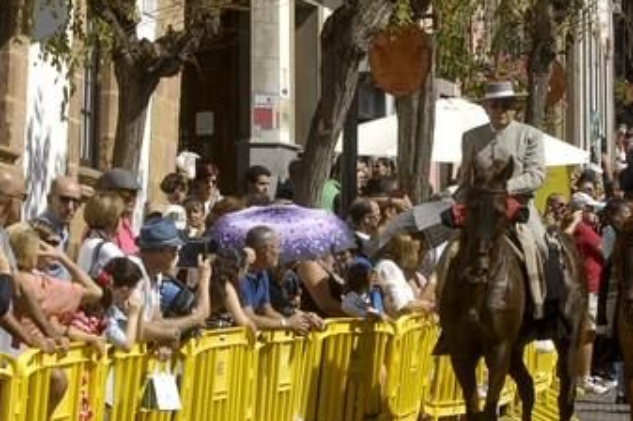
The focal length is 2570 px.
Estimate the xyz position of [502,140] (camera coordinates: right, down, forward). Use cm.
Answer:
(119, -45, 1638)

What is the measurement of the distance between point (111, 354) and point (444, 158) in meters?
17.9

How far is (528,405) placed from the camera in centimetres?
1639

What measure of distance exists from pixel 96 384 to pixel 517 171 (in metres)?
4.48

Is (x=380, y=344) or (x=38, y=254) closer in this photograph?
(x=38, y=254)

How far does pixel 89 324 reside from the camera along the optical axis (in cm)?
1318

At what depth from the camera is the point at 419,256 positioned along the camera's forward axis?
19.3 m

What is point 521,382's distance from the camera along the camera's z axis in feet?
54.4

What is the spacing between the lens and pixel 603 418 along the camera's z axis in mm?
22145

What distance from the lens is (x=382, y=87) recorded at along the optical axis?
25389mm

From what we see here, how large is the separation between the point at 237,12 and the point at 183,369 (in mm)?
19092

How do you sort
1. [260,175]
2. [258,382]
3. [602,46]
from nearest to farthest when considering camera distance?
1. [258,382]
2. [260,175]
3. [602,46]

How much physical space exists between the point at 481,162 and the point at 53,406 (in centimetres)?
418

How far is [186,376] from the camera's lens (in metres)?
13.8

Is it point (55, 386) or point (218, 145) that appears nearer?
point (55, 386)

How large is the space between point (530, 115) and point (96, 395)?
81.0 feet

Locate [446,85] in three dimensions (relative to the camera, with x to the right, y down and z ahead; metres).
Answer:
(1.94, -1.87, 38.39)

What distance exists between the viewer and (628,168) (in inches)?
659

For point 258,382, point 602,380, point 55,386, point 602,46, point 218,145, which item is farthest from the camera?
point 602,46

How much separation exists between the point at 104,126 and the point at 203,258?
41.4 ft

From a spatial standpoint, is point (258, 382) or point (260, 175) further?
point (260, 175)

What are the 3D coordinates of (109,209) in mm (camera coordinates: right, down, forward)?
(-1184, -5, 14760)

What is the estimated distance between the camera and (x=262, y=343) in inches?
592
